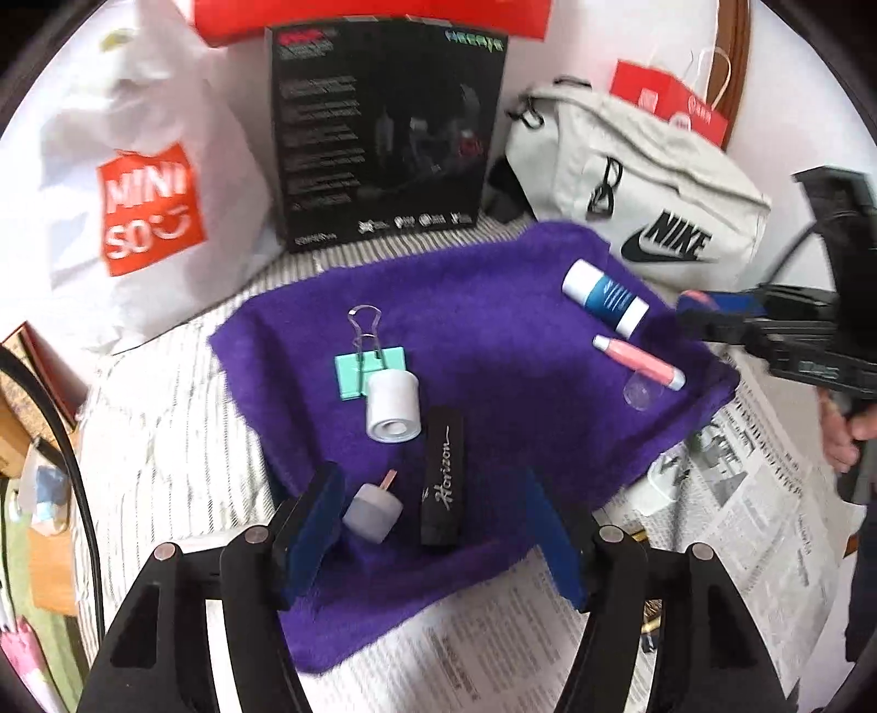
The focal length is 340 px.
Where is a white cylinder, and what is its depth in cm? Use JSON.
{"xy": [393, 406], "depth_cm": 17.3}
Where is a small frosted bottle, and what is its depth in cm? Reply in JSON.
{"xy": [373, 513], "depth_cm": 14.5}
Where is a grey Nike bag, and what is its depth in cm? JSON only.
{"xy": [647, 192], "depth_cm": 26.1}
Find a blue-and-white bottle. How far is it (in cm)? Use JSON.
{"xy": [606, 296], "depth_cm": 24.8}
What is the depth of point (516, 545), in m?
0.130
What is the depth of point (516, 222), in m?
0.385
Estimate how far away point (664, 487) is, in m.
0.155
